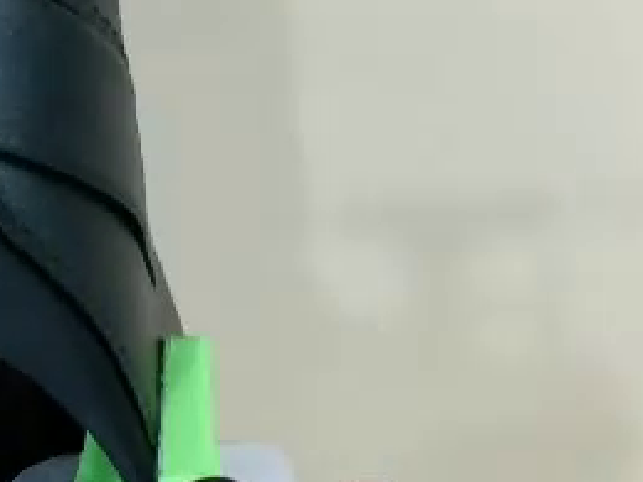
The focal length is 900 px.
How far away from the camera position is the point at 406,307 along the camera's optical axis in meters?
0.36

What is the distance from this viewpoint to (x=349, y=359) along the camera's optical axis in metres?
0.36

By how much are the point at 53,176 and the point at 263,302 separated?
0.26 meters

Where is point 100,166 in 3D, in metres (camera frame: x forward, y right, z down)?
(0.112, -0.028, -0.009)

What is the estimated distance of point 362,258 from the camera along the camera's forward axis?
0.36 metres

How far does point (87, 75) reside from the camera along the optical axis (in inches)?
4.47

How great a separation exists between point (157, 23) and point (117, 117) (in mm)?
259

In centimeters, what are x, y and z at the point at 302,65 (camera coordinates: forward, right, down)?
(36.3, -0.7, -7.1)

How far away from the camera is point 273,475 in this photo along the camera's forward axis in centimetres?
12.3

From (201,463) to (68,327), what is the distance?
0.098 ft

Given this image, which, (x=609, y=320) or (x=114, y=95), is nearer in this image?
(x=114, y=95)

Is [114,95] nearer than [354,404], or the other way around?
[114,95]

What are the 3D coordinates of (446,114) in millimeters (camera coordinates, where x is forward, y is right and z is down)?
(361, 51, -50)

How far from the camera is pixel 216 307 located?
14.31 inches

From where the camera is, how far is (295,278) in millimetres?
363

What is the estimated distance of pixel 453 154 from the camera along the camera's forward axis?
0.36 metres

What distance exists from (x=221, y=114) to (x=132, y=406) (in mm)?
261

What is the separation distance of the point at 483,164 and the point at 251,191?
0.10 m

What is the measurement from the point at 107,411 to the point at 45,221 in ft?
0.08

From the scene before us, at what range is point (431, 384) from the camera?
0.36 meters
